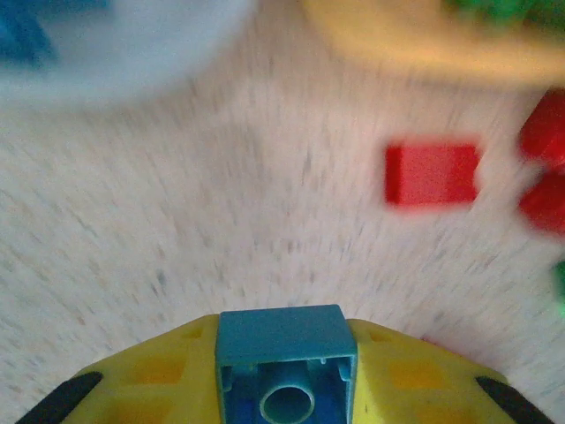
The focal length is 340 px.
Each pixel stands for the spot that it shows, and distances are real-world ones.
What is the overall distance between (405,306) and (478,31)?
13.6 centimetres

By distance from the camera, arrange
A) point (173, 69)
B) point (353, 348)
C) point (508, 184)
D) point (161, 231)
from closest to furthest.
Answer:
point (353, 348)
point (173, 69)
point (161, 231)
point (508, 184)

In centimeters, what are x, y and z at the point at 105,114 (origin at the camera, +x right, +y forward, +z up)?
(-7.4, 14.3, 4.1)

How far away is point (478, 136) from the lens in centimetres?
16.9

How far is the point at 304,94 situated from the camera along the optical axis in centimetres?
15.3

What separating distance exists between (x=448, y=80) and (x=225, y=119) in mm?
107

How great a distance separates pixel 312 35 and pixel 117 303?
149 mm

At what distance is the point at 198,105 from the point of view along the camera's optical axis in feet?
0.484

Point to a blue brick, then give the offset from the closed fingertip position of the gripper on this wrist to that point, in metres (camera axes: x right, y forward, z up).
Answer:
[284,349], offset (-0.001, -0.021, 0.005)

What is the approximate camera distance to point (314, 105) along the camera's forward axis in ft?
0.508

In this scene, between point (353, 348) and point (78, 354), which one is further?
point (78, 354)

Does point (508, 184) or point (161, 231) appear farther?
point (508, 184)

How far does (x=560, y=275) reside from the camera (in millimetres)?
190

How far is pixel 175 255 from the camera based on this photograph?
0.158 meters

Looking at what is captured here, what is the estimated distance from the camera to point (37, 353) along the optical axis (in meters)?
0.156

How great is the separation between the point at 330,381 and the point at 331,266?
101mm

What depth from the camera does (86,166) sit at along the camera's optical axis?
0.145m

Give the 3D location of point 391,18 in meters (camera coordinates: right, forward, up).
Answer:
(0.047, 0.148, 0.084)
